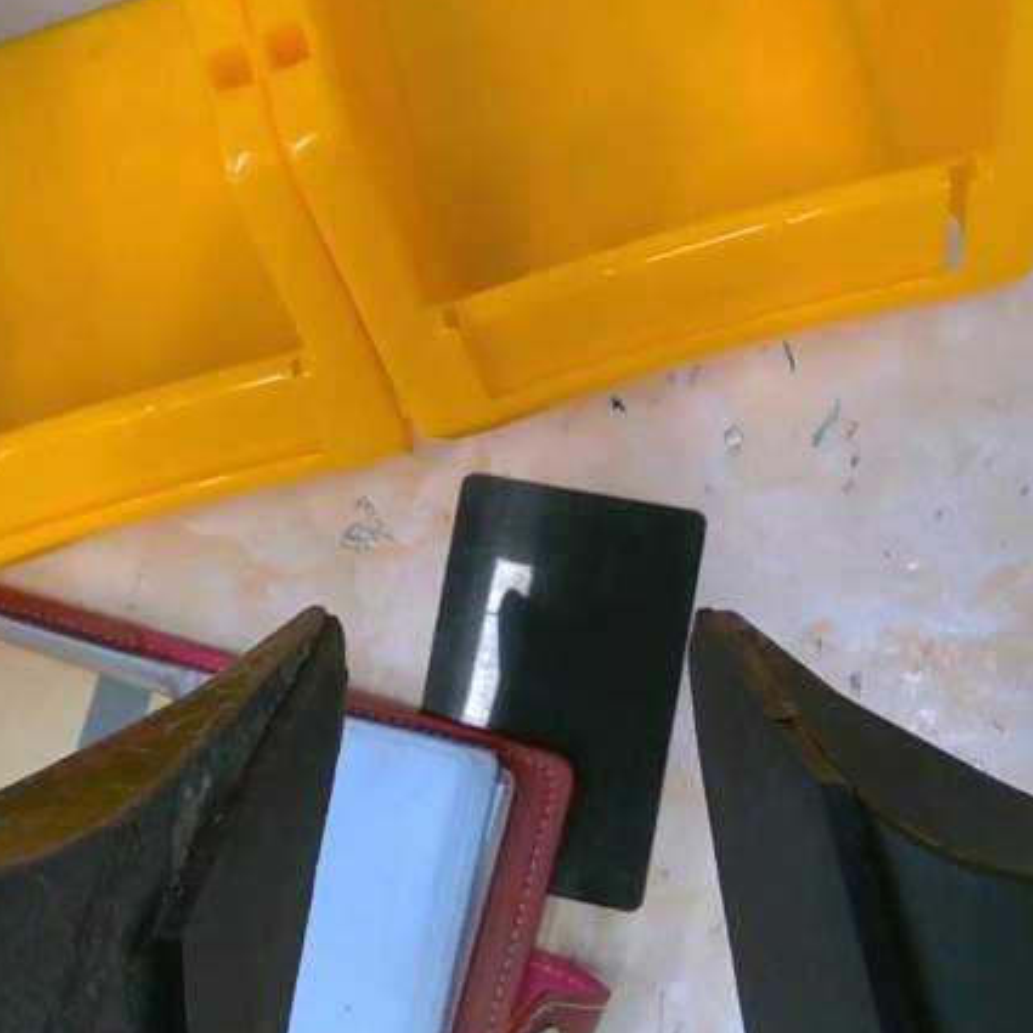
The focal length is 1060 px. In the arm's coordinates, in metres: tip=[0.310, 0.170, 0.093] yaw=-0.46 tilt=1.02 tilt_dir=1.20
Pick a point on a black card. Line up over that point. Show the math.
Black card: pixel (574, 562)
Spot straight below the gripper: (575, 630)
Offset right in the picture ≈ 0.000 m
Offset up in the picture ≈ 0.014 m
Picture right, in the arm's axes = (cos(yaw), sin(yaw)) = (cos(-0.46), sin(-0.46)) = (0.896, -0.444)
Picture up, in the arm's axes = (-sin(yaw), cos(yaw)) = (0.444, 0.896)
Move = offset right · picture right + offset up · picture up = 0.000 · (0.896, -0.444) + 0.014 · (0.444, 0.896) = (0.006, 0.013) m
Target = tip + move = (0.310, 0.170) + (0.006, 0.013) = (0.316, 0.183) m
Length of the move = √(0.006² + 0.013²) = 0.014 m
Lined up to begin with (within 0.02 m)? 0.014 < 0.02, so yes
